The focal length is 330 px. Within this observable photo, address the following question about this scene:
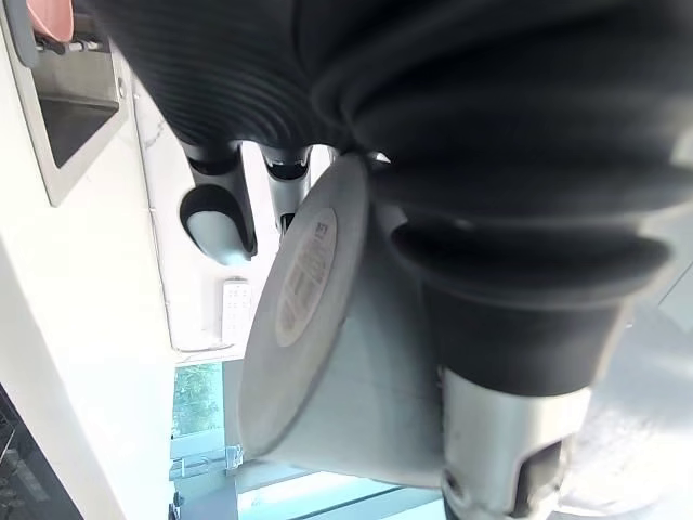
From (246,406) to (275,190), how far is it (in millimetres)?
88

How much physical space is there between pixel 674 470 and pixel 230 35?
0.186m

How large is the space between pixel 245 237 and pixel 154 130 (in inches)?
27.06

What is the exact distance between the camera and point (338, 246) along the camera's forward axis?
0.081 m

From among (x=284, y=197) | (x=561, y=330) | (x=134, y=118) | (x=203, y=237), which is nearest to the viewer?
(x=561, y=330)

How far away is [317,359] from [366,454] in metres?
0.029

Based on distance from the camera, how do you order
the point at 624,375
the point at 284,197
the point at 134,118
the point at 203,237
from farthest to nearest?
the point at 134,118 → the point at 284,197 → the point at 203,237 → the point at 624,375

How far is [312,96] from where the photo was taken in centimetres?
6.7

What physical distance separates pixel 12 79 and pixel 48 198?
0.101 metres

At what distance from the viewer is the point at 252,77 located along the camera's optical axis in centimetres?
7.1

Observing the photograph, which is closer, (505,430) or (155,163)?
(505,430)

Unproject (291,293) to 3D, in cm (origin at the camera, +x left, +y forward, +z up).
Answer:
(1.9, 9.9, -0.8)

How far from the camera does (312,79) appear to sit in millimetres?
64

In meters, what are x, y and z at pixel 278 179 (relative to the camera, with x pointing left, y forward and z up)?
(0.032, 0.140, 0.037)

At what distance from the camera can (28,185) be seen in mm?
267

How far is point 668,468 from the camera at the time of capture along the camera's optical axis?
0.365 ft

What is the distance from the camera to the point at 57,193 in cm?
31.2

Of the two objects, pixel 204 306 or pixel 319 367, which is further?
pixel 204 306

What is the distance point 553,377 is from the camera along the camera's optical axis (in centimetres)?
6.1

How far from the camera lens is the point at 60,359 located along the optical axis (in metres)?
0.318

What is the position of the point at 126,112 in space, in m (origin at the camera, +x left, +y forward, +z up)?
(0.387, 0.560, 0.259)

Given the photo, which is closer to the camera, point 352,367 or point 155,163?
point 352,367

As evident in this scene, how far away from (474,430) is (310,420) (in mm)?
36
